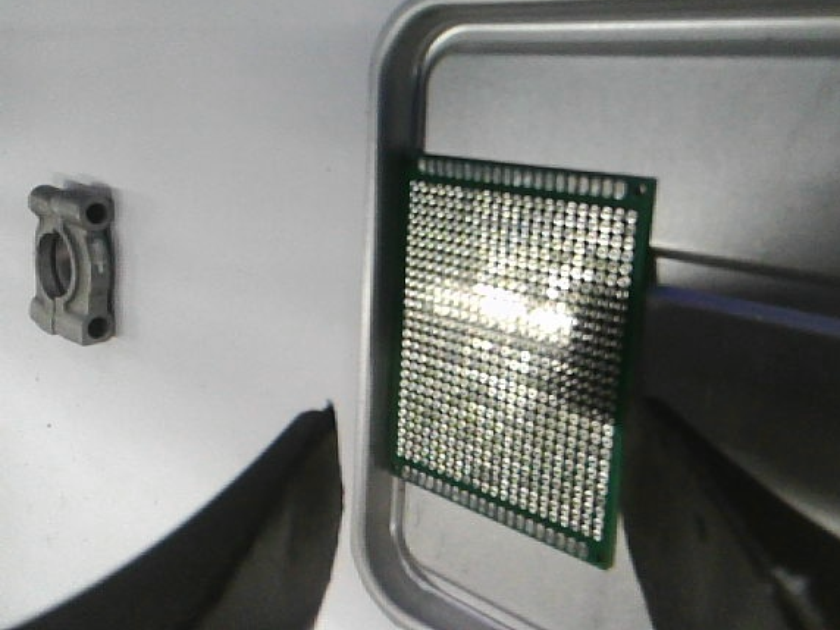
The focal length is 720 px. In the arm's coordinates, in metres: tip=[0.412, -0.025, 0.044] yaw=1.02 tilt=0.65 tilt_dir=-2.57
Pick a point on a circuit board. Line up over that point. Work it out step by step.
Circuit board: at (514, 367)
Going straight down, the gripper lands at: (583, 403)
Offset right in the picture ≈ -0.016 m
Offset up in the picture ≈ 0.005 m
Picture right, in the arm's axes = (cos(yaw), sin(yaw)) = (cos(1.02), sin(1.02)) = (0.523, 0.852)
Picture up, in the arm's axes = (-sin(yaw), cos(yaw)) = (-0.852, 0.523)
Move = offset right × picture right + offset up × picture up = -0.016 × (0.523, 0.852) + 0.005 × (-0.852, 0.523) = (-0.013, -0.011) m
Goal = tip + move = (0.412, -0.025) + (-0.013, -0.011) = (0.399, -0.036) m
Distance to move = √((-0.013)² + (-0.011)²) = 0.017 m
Already lined up (within 0.02 m)? 0.017 < 0.02, so yes
